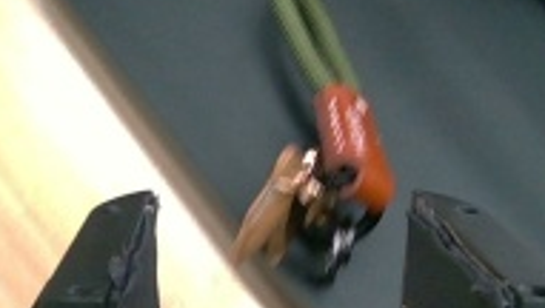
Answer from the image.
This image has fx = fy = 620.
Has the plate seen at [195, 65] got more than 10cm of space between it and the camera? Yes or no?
No plate in view.
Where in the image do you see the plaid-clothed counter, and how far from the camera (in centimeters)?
Not found.
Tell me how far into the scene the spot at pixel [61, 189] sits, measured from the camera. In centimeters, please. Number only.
21.0
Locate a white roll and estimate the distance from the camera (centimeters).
Not in view.
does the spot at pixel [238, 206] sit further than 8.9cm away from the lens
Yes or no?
Yes.
